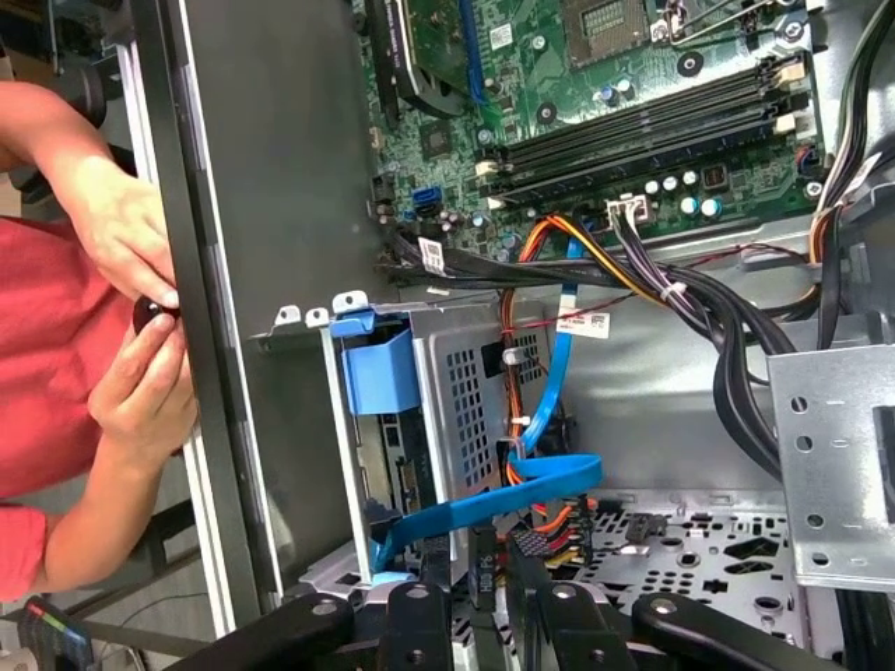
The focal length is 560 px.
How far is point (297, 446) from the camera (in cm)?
27.8
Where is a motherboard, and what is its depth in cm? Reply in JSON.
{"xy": [666, 111], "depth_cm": 27.3}
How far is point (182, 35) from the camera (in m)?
0.232
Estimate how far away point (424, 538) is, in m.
0.150
